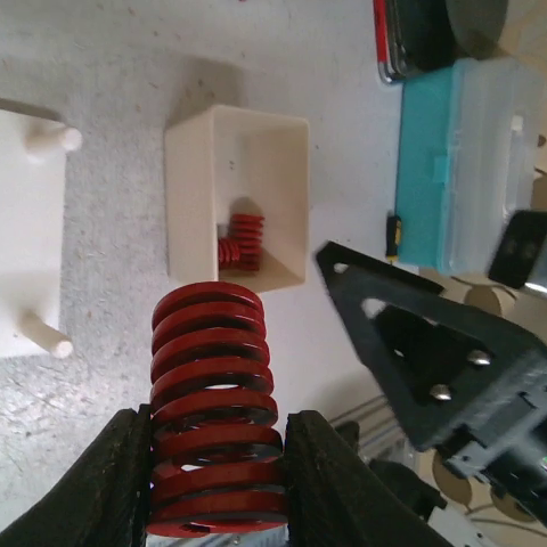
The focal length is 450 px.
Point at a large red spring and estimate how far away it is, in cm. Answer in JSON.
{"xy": [206, 376], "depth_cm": 9.5}
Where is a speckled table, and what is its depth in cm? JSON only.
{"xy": [112, 68], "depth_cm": 33.3}
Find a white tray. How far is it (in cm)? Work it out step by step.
Position in the image: (237, 143)
Edges: (167, 199), (308, 198)
Size in pixels = sqrt((308 - 167)**2 + (199 - 198)**2) = 141 px
Actual size ~ 12.1 cm
Depth = focal length * actual size / size in pixels = 450 * 12.1 / 141 = 38.6 cm
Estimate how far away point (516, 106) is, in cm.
53.2
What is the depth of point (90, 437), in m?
0.358
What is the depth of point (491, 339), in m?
0.184
